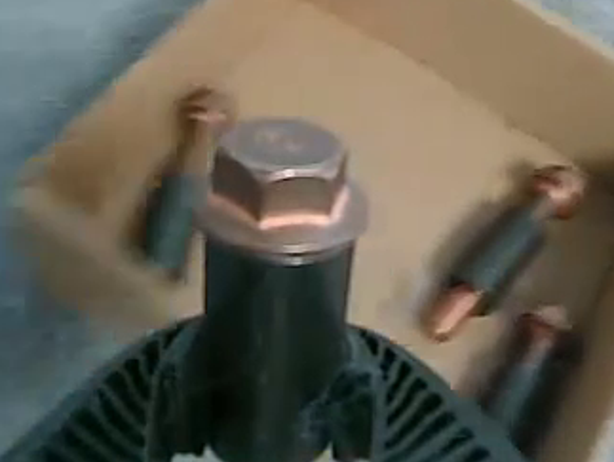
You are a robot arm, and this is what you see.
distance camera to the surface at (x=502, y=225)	27 cm
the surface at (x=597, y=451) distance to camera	21 cm
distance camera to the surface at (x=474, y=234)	29 cm
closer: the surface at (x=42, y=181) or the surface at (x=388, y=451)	the surface at (x=388, y=451)
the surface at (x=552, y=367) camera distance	26 cm
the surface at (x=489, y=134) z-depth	31 cm
